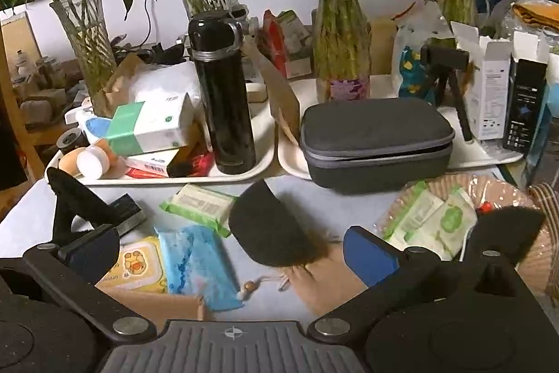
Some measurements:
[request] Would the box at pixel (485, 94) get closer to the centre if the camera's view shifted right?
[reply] Yes
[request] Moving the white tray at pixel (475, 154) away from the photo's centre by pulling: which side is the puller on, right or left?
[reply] Right
